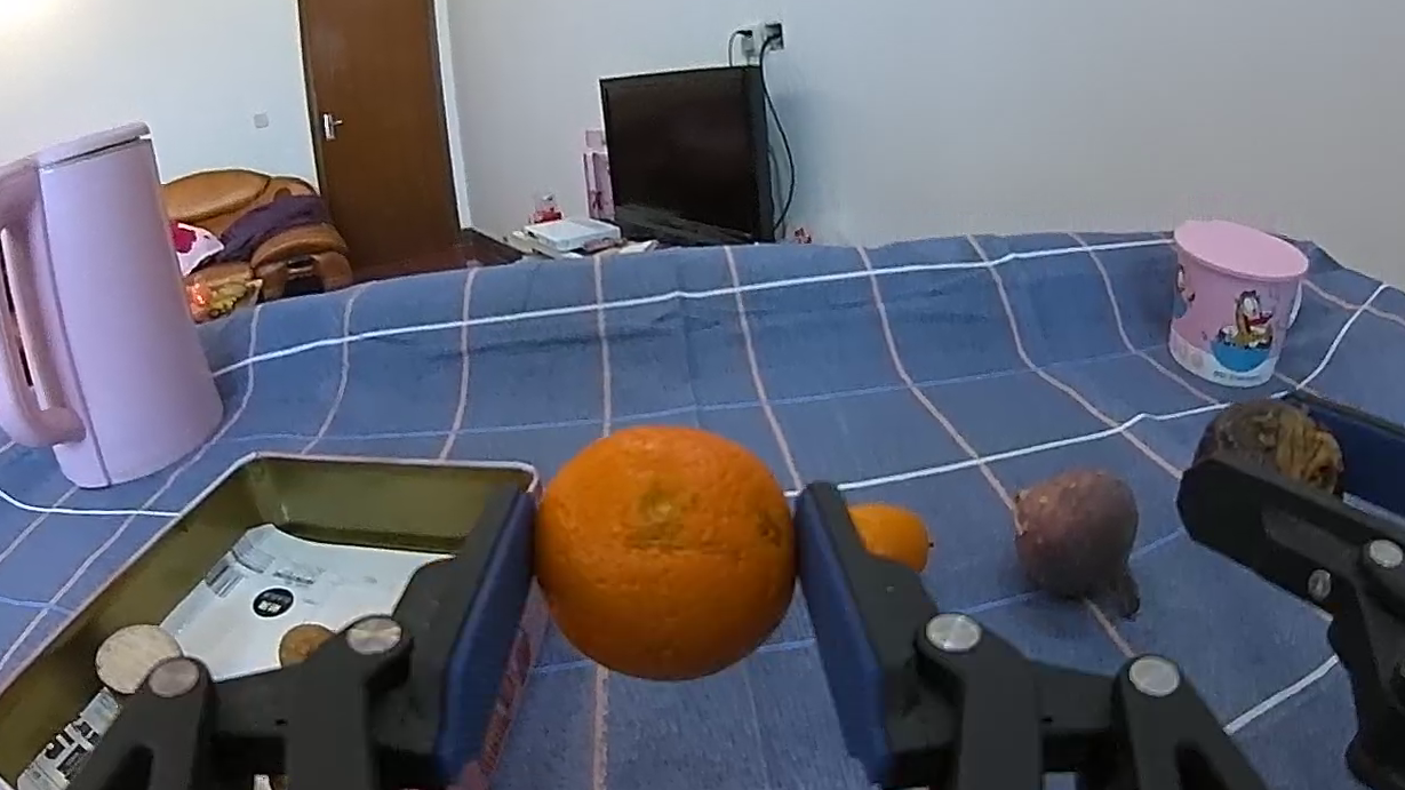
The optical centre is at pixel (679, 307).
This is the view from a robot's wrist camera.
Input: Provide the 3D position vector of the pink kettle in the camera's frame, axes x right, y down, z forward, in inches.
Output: [-13.4, -0.4, 12.2]
